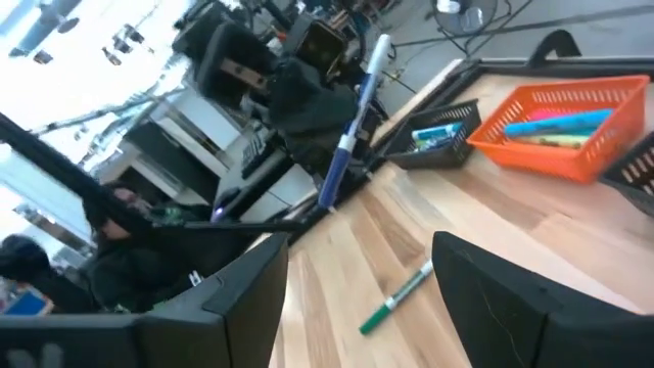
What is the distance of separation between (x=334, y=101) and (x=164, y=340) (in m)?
0.231

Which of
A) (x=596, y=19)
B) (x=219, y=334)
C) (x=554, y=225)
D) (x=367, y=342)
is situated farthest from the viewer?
(x=596, y=19)

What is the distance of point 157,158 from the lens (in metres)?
3.781

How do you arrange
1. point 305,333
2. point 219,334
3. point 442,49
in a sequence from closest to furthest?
point 219,334, point 305,333, point 442,49

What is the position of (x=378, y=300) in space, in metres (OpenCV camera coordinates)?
(0.066, 0.150, 0.434)

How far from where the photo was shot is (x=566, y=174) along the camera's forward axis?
1.129ft

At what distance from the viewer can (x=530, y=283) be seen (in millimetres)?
69

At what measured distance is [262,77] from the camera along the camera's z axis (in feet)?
0.907

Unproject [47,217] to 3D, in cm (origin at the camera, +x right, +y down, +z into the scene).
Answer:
(-292.0, 32.8, 341.0)

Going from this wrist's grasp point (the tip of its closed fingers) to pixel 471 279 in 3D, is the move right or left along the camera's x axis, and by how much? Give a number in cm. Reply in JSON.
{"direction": "right", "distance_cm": 2.5}

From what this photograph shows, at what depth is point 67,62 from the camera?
374.0cm

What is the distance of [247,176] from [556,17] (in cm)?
253.3

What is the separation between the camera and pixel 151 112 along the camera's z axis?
166.96 inches

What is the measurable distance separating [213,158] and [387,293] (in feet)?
14.658

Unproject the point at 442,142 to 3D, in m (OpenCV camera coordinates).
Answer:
(0.184, -0.069, 0.531)

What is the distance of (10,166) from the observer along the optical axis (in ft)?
10.787

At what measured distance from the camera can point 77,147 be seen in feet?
13.137

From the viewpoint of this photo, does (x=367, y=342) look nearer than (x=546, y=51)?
Yes

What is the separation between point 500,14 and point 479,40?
294 mm

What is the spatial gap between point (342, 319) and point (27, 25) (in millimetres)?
3417

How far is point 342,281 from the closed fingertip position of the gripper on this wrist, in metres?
0.426

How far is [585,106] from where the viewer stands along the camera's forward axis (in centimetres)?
37.9

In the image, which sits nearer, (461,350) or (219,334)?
(219,334)

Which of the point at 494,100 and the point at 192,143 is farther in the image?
the point at 192,143

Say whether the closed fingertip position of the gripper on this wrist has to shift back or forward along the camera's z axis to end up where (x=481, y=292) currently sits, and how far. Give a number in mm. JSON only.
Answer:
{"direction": "back", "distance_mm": 32}

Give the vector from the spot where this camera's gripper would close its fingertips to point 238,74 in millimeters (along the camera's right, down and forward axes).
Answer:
(-82, -108, 156)

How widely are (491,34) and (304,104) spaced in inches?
129.34
